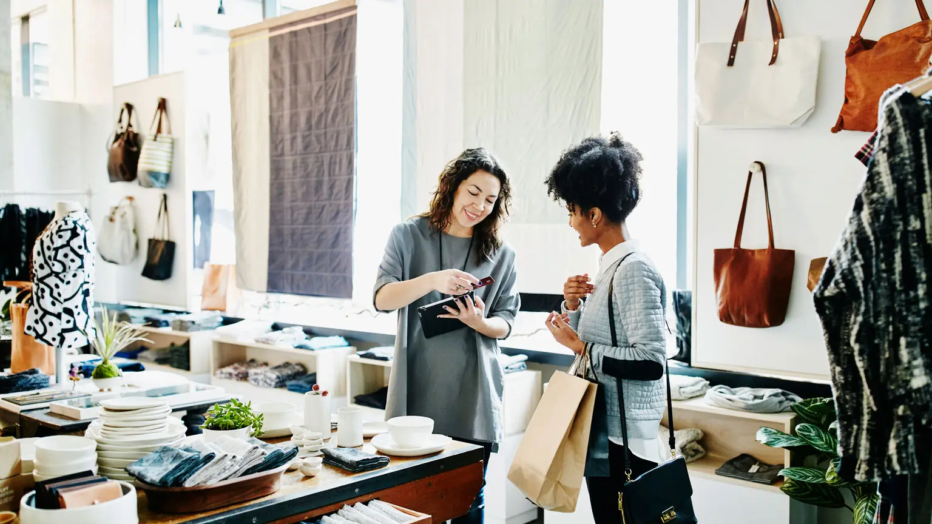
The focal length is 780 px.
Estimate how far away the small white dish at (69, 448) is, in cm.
159.6
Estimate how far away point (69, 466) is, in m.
1.571
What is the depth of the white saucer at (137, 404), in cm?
177.3
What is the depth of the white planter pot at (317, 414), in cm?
207.2
